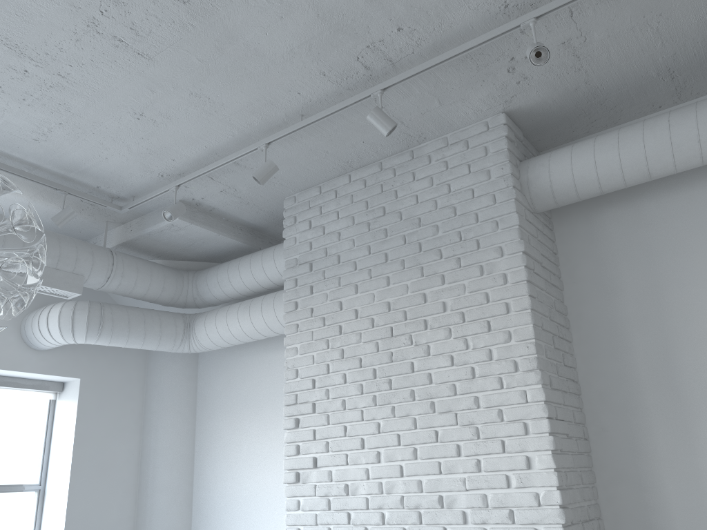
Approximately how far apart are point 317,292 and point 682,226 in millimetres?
2126

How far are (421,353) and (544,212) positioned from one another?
1.14 metres

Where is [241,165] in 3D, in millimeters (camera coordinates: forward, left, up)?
(3882, 707, 628)

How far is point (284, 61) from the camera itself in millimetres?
2946

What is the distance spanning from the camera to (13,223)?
1.69m

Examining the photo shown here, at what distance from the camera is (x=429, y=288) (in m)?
3.43

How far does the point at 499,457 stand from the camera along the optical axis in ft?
9.67

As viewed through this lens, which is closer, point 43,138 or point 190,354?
point 43,138

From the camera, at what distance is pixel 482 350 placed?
3.14 meters

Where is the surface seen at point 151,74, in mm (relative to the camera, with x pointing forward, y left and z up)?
(2999, 989, 932)

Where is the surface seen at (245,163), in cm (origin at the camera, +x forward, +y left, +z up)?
(386, 68, 64)

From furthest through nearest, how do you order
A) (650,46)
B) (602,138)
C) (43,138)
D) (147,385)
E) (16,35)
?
(147,385) > (43,138) > (602,138) > (650,46) > (16,35)

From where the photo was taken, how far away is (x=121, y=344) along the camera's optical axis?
14.8 feet

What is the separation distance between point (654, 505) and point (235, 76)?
2.97 m

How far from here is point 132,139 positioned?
11.6 ft

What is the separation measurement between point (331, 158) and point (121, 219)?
178cm

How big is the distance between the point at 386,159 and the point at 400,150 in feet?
0.34

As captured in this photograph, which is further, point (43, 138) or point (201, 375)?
point (201, 375)

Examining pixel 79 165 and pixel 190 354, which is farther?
pixel 190 354

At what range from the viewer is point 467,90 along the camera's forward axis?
3236mm

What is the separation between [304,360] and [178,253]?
1.66 m

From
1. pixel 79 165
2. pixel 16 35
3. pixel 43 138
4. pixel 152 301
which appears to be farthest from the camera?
pixel 152 301

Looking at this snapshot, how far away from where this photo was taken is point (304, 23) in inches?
107
